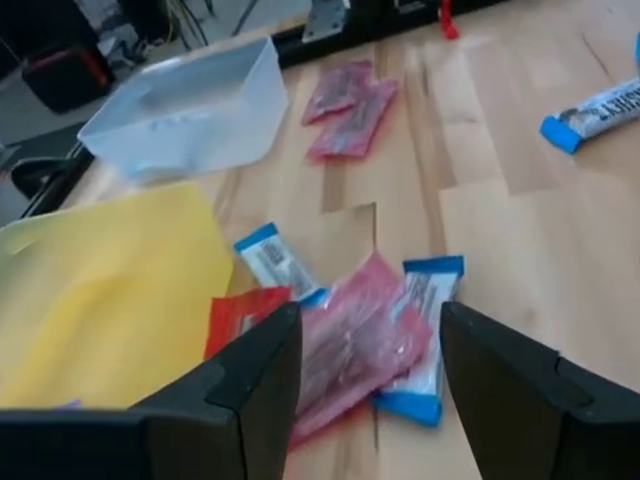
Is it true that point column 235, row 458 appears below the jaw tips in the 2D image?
Yes.
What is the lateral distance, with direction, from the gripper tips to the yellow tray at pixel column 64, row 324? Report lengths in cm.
Should be 21.7 centimetres to the left.
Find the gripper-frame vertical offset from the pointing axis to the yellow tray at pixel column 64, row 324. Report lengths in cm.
Go 11.5 centimetres down.
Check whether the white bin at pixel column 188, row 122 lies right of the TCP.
No
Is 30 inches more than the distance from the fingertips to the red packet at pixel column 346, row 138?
Yes
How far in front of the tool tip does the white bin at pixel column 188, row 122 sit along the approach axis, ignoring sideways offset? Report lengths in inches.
Roughly 11.6 inches ahead of the tips.
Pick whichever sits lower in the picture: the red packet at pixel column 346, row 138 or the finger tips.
In the picture, the finger tips appear lower than the red packet at pixel column 346, row 138.
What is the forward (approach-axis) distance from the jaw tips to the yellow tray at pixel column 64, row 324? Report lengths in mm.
That'd be 191 millimetres.
